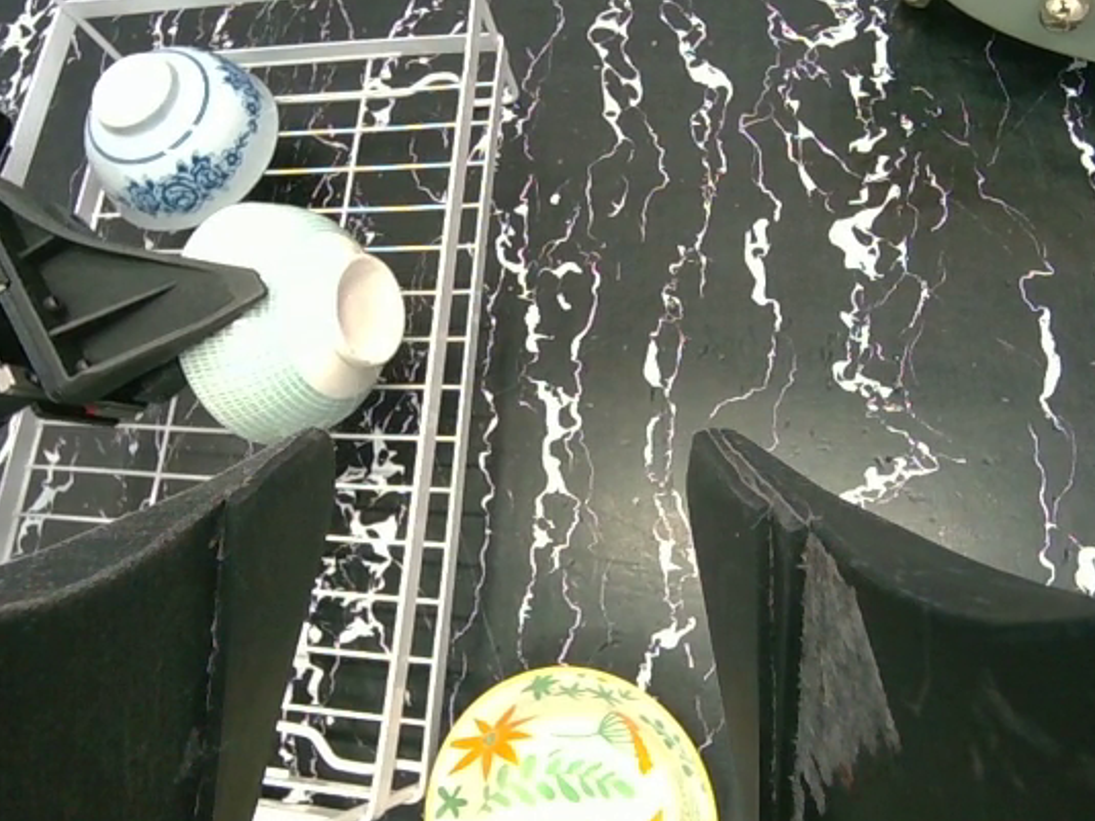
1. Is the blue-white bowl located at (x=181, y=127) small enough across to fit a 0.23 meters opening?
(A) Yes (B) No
(A)
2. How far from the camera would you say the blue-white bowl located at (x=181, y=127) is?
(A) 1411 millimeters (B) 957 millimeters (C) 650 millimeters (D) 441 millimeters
(D)
